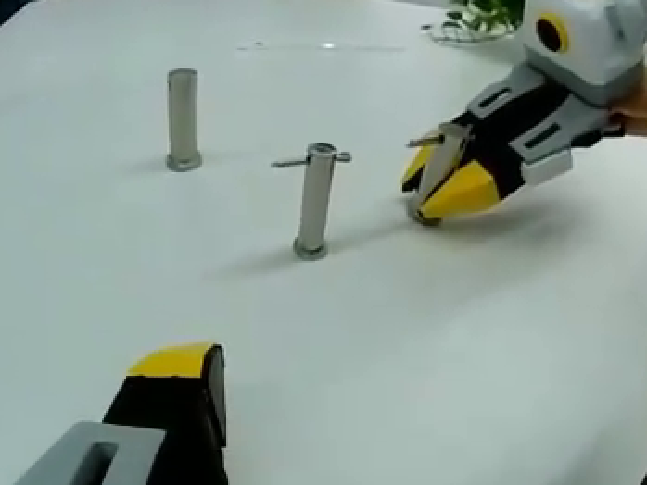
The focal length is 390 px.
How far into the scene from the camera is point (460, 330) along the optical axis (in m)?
0.188

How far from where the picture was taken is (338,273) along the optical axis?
210 mm

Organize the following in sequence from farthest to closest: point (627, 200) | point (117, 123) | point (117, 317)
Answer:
point (627, 200)
point (117, 123)
point (117, 317)

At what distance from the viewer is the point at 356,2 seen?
957mm

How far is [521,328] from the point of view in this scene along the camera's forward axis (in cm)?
18.9

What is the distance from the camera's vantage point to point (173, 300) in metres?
0.182

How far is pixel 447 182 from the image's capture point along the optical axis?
0.226 m

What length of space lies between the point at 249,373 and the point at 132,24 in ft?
1.968

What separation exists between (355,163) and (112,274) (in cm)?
19.3

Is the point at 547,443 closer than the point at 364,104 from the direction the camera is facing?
Yes

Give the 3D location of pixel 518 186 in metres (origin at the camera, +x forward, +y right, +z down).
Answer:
(0.216, 0.118, -0.033)

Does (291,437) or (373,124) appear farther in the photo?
(373,124)

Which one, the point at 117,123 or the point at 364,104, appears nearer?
the point at 117,123

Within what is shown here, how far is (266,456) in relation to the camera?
134mm

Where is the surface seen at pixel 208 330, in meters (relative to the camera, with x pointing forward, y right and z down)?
(0.173, -0.054, 0.041)

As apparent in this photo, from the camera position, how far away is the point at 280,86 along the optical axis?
0.389m

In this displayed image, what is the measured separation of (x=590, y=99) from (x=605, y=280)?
0.423 feet

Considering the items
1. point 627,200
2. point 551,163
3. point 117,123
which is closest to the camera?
point 551,163

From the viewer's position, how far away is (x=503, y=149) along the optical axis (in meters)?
0.214

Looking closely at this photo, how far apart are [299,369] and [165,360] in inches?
2.95

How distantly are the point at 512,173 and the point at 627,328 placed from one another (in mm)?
128

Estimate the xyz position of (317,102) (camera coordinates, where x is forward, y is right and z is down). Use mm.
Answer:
(370, -9, -136)

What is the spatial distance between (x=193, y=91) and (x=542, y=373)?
25.7 cm
